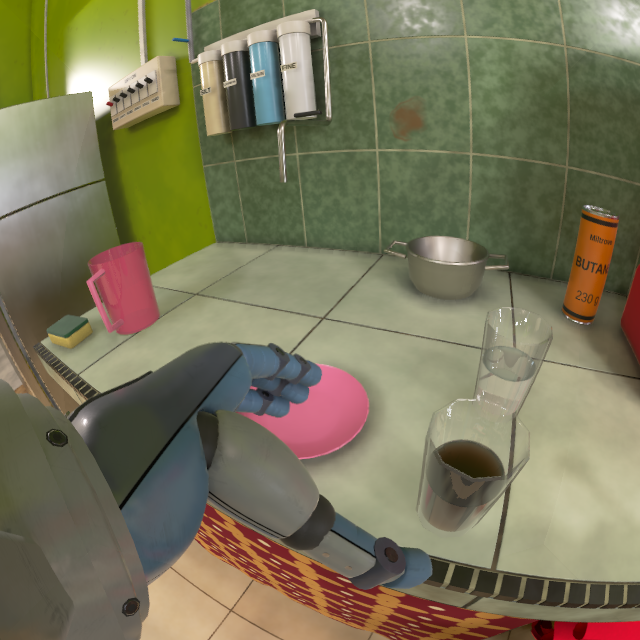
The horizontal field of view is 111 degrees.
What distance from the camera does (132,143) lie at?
37.82 inches

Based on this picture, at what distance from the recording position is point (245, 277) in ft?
2.304

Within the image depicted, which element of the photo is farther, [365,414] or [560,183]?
[560,183]

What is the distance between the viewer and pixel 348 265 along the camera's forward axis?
71.2cm

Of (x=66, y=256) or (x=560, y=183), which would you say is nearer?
(x=560, y=183)

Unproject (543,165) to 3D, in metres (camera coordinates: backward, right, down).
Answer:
(-0.490, 0.433, -0.299)

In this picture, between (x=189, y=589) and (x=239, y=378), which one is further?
(x=189, y=589)

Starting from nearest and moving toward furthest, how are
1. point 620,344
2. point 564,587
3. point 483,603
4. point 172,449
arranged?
point 172,449, point 564,587, point 483,603, point 620,344

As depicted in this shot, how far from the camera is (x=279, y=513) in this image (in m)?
0.073

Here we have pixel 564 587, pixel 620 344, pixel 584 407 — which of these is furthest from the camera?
pixel 620 344

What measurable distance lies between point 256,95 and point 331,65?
18.0cm

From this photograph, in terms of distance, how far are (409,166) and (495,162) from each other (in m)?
0.181

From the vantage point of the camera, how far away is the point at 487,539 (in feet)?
0.657

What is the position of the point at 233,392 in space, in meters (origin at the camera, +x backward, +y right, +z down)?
(-0.096, -0.026, 0.022)

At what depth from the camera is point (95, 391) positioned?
0.394 meters

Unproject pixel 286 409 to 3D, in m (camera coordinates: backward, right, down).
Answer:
(-0.187, -0.020, 0.052)

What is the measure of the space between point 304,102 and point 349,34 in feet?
0.633

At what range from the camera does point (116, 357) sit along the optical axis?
46.8 cm

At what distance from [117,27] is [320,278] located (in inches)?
49.51

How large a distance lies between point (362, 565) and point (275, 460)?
4.4cm

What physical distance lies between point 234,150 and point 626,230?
3.150ft

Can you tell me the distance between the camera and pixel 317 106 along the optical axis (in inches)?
25.23

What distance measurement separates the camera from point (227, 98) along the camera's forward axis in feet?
2.132
